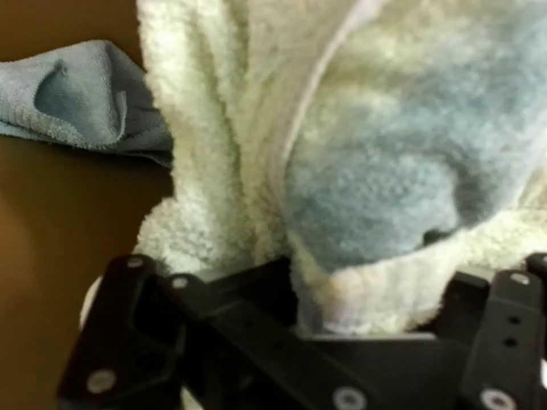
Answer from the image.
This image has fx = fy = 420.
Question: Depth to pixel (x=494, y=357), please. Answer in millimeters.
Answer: 80

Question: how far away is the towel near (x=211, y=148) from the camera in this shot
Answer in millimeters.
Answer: 128

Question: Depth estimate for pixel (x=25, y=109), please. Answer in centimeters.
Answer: 29.5

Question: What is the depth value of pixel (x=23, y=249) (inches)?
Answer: 7.8

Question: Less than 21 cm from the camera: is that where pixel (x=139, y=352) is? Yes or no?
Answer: Yes.

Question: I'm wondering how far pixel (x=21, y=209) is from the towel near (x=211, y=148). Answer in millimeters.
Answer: 164

